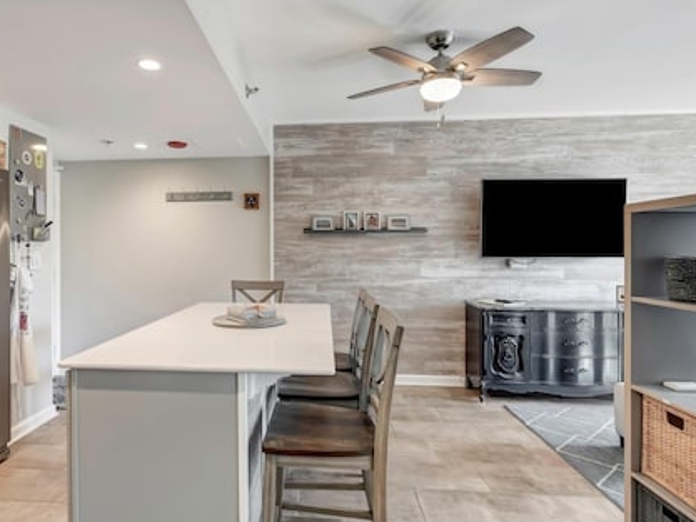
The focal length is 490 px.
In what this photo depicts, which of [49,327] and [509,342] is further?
[509,342]

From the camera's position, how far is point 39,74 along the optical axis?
2459 mm

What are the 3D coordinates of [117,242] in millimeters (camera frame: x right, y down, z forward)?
(-2403, -192, 4859)

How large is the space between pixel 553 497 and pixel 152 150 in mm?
4121

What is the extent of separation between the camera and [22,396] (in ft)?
10.5

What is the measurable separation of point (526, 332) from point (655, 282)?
8.13 ft

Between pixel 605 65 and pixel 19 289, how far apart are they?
4375 millimetres

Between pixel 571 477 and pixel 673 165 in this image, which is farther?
pixel 673 165

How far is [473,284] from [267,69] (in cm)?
276

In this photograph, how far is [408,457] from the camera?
3.16 m

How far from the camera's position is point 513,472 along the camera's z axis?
3046 mm

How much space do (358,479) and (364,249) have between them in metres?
2.44

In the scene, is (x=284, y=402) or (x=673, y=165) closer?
(x=284, y=402)

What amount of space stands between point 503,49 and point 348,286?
8.61ft

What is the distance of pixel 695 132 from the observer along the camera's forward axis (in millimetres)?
5093

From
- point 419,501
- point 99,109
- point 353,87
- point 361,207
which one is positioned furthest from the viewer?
point 361,207

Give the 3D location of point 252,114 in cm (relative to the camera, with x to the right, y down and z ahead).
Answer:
(-72, -109, 365)

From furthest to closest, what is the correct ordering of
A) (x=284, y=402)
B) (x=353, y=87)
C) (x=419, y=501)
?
1. (x=353, y=87)
2. (x=419, y=501)
3. (x=284, y=402)

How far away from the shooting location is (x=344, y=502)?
2.54 m

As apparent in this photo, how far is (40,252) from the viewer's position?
3.45 metres

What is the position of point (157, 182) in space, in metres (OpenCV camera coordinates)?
(-1.96, -0.81, 4.86)

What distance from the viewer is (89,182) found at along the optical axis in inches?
190

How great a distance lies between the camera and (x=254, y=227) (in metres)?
4.89
